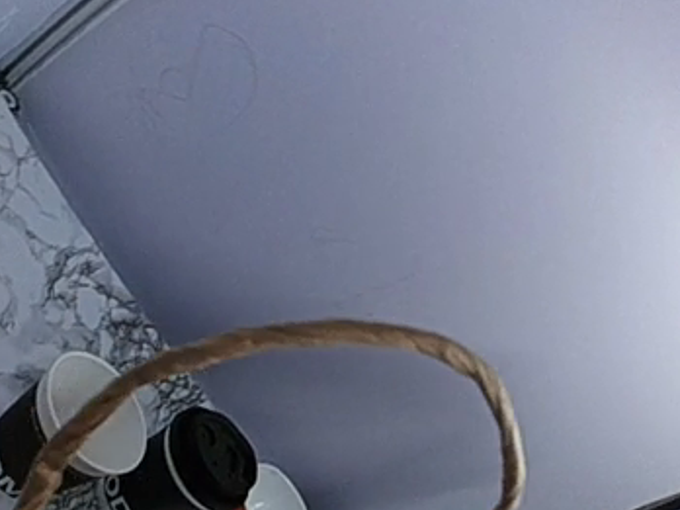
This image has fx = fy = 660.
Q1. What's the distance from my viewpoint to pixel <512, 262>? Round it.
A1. ~0.73 metres

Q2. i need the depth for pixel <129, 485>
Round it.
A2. ~0.49 metres

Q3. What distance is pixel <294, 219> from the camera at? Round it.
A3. ~0.74 metres

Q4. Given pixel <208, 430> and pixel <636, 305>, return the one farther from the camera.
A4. pixel <636, 305>

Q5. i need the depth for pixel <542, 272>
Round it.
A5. ~0.73 metres

